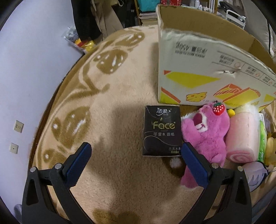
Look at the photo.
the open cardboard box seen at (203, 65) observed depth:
7.4 centimeters
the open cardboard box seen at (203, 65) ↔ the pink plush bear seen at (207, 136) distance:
7.8 centimeters
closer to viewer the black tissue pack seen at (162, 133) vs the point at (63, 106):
The black tissue pack seen at (162, 133)
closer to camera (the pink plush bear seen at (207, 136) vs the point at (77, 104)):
The pink plush bear seen at (207, 136)
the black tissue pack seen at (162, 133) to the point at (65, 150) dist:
17.8 centimeters
